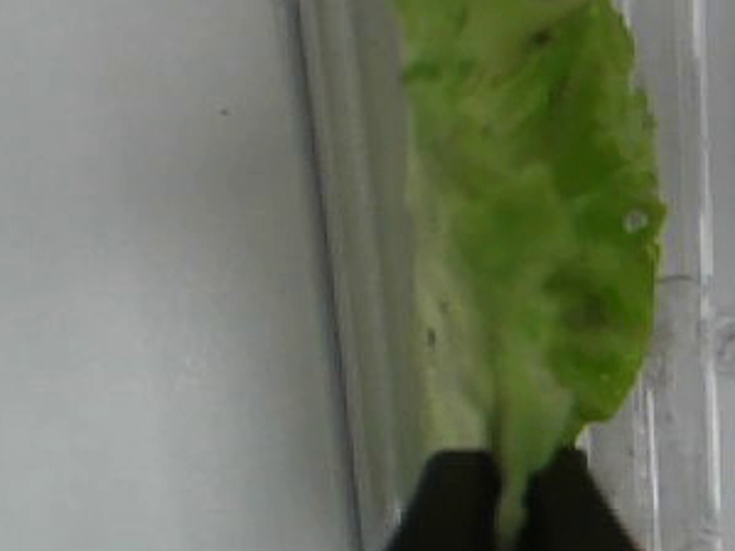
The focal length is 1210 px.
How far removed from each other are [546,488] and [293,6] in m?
0.10

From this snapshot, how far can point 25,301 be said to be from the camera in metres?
0.19

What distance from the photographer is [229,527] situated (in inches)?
7.92

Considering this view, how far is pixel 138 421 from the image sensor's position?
0.20 m

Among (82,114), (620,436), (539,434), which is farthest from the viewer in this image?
(620,436)

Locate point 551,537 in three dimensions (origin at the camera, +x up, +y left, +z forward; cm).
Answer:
(-2.1, -1.5, 9.8)

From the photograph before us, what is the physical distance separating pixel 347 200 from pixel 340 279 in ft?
0.04

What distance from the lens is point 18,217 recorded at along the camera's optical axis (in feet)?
0.60

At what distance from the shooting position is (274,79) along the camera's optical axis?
0.18 m

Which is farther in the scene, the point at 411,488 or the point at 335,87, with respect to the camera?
the point at 411,488

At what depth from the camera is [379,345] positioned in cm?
19.4

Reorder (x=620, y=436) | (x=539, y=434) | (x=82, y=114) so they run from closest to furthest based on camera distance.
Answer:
(x=539, y=434)
(x=82, y=114)
(x=620, y=436)

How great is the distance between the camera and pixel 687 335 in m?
0.20

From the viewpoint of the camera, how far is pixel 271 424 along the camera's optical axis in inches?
7.74

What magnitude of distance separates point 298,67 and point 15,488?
78 mm

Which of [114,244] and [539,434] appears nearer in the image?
[539,434]

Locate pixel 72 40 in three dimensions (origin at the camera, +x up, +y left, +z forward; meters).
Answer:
(0.034, 0.042, 0.177)

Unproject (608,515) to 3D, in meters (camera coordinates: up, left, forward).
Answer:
(-0.020, -0.020, 0.102)

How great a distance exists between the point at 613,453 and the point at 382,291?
4.9 cm

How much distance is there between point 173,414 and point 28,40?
0.06 m

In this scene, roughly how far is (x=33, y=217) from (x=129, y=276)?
0.63 inches

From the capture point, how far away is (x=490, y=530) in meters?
0.10

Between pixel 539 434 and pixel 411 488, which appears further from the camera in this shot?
pixel 411 488
